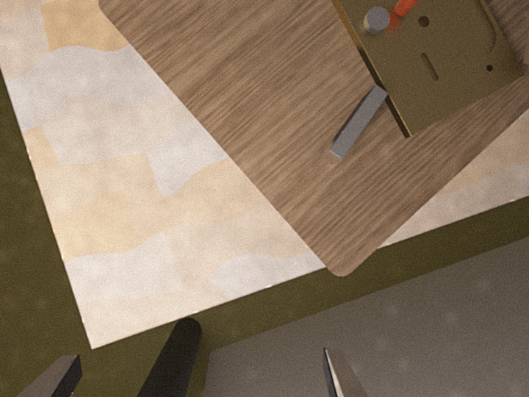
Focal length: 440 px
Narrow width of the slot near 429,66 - 0.007 m
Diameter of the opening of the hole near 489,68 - 0.008 m
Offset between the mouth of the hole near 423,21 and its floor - 0.009 m
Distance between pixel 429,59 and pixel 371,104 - 0.103 m
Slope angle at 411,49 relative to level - 0°
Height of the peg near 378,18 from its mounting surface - 0.011 m
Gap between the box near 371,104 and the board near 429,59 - 0.013 m
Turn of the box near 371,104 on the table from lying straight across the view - 54°
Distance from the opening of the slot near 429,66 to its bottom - 0.004 m
